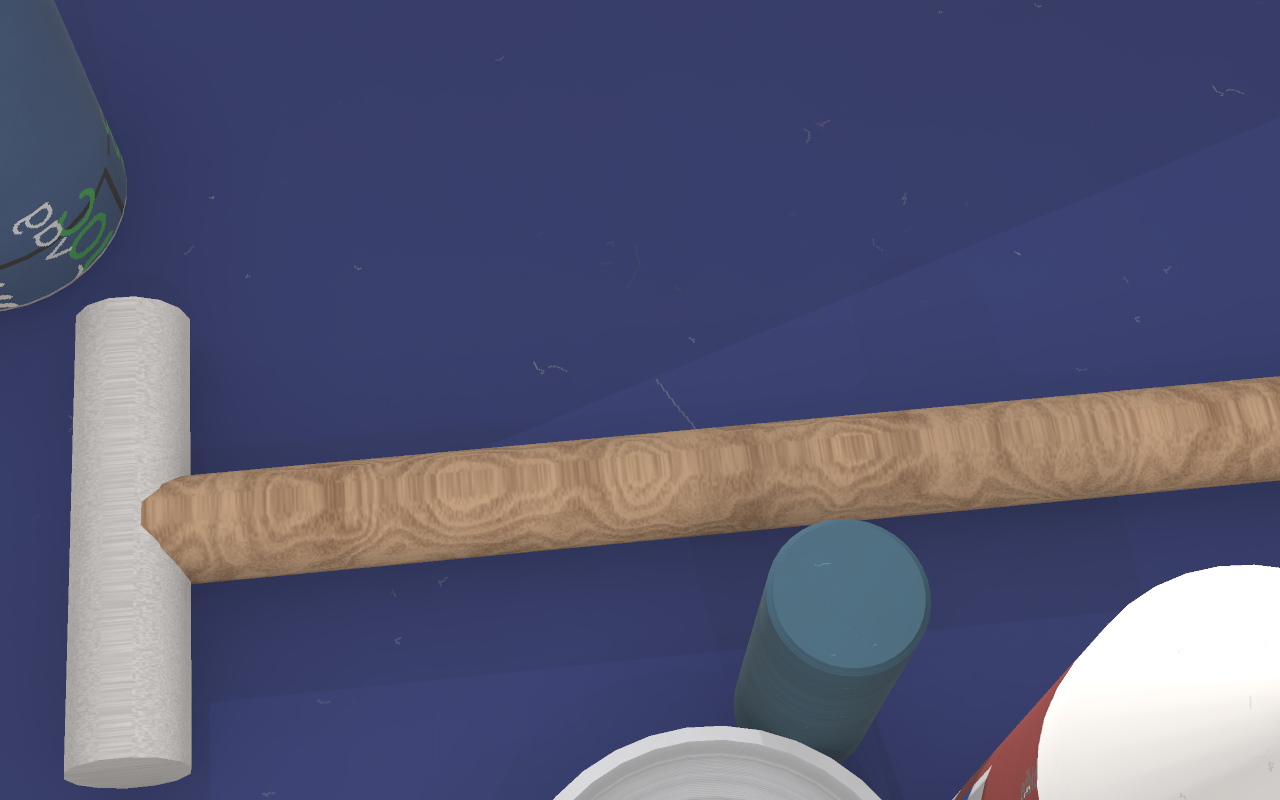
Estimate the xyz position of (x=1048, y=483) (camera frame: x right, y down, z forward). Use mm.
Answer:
(95, 19, 405)

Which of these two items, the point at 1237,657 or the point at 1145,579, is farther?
the point at 1145,579

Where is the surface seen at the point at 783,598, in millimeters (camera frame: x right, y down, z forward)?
(27, 37, 327)

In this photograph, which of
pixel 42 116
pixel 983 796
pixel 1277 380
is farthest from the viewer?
pixel 1277 380

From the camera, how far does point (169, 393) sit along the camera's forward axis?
1.332ft

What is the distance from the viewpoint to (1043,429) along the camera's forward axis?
0.40m

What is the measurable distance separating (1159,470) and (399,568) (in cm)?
18.0

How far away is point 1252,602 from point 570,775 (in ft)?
0.59

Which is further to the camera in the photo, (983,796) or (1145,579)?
(1145,579)

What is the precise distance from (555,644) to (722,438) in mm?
62

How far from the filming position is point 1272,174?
1.530 feet

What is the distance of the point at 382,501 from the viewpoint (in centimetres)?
39.2

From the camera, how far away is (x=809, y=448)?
40.0 centimetres

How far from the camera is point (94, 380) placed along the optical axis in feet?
1.32

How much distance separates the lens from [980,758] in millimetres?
397

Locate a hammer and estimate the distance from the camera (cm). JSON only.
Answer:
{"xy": [530, 502], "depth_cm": 39.4}

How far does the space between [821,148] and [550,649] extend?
15.5 cm

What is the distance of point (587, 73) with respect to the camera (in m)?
0.47
